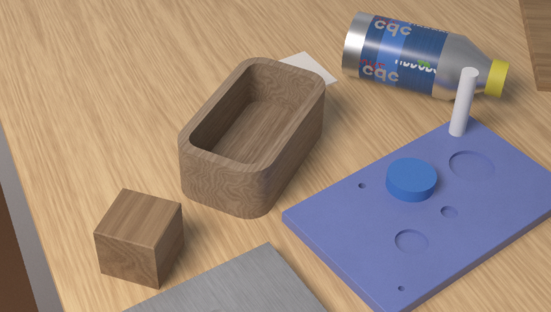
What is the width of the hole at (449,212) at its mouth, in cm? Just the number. 1.2
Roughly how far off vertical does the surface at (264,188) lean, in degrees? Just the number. 0
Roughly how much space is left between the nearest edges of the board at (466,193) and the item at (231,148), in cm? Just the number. 1.2
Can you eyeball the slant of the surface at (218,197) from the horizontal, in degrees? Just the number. 90
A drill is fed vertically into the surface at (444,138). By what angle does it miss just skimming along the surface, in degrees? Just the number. 90
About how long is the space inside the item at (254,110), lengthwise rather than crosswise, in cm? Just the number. 10.9
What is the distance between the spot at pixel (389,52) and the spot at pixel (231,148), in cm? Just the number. 15.2
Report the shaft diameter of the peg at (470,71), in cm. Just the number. 1.3
